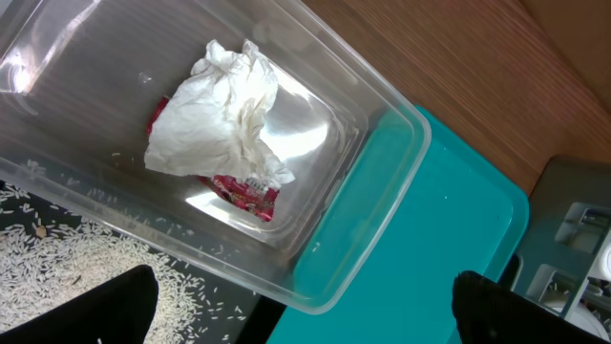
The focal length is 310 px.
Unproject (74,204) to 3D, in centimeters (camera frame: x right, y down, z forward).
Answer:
(-13.6, 1.8, 17.9)

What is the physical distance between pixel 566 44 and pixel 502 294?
0.527 meters

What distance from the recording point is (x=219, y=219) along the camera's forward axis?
31.3 centimetres

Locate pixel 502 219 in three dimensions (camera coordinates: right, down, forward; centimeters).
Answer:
(28.8, 6.9, 45.5)

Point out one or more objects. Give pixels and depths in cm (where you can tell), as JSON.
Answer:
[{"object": "red sauce packet", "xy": [242, 191], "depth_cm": 27.2}, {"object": "crumpled napkin", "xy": [224, 109], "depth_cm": 25.9}, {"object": "clear tub", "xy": [383, 172]}]

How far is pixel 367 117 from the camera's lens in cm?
34.1

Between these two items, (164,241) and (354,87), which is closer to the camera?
(164,241)

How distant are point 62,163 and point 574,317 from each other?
60.7 centimetres

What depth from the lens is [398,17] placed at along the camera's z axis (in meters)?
0.353

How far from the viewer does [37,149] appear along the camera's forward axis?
0.253 metres

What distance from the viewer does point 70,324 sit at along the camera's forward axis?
2.40 inches

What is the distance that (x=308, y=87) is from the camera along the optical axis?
0.319m

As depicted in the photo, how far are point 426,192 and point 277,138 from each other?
209 millimetres

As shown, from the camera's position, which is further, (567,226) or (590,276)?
(567,226)

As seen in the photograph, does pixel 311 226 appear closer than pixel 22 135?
No

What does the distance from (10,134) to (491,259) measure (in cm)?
57.6

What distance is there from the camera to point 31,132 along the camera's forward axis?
0.820ft

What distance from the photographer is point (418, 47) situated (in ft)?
1.206
